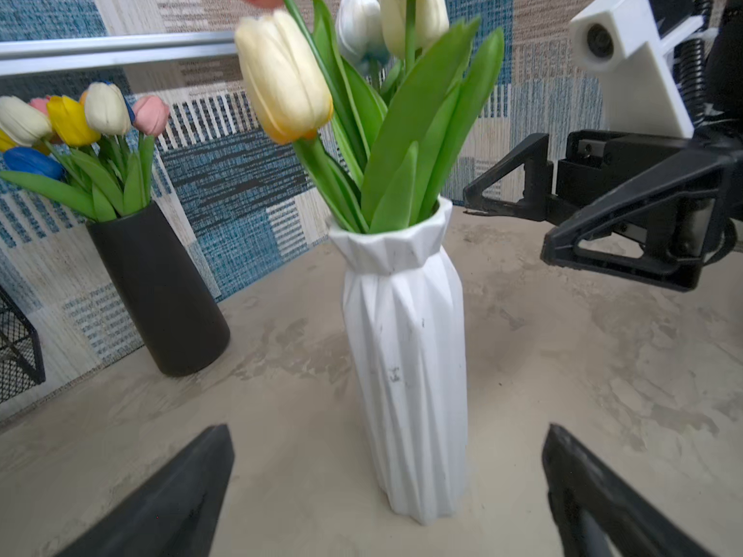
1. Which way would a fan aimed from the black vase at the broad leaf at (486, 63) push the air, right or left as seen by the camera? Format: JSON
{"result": "right"}
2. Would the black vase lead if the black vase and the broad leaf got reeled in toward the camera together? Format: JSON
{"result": "no"}
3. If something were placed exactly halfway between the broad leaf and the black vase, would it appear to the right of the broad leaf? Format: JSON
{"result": "no"}
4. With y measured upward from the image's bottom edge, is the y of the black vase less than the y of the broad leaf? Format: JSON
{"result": "yes"}
